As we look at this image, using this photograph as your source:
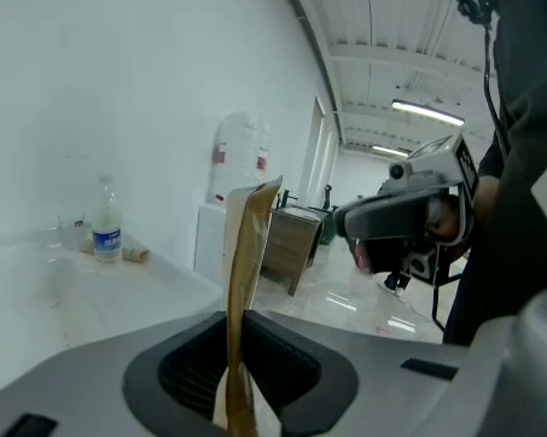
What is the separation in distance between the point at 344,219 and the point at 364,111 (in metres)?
4.417

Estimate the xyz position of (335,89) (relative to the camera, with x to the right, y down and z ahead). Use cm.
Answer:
(114.4, -220.0, 281.7)

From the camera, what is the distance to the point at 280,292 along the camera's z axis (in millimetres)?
1690

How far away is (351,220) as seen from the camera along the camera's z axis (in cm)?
14.5

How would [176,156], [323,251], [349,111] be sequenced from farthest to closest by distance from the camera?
[349,111]
[323,251]
[176,156]

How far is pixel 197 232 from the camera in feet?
3.040

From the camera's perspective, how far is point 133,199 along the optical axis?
21.52 inches

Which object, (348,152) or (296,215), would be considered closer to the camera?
(296,215)

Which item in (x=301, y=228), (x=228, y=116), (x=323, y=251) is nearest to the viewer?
(x=228, y=116)

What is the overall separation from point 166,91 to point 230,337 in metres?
0.810

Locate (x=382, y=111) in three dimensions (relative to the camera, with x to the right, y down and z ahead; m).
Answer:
(2.315, -2.165, 3.339)

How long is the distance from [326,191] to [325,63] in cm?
304.7

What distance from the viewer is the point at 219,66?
733 mm

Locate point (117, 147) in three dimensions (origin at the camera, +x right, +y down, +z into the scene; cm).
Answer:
(-50.0, -24.4, 44.1)

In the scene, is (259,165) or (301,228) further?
(301,228)

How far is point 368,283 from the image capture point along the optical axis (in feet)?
7.640

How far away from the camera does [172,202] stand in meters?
0.722

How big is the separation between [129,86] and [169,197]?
46.5 cm

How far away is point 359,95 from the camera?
122.32 inches

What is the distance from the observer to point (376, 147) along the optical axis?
184.84 inches

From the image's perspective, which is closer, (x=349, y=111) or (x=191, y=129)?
(x=191, y=129)

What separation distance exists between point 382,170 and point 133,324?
229.31 inches

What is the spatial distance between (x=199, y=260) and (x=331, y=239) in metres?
3.060
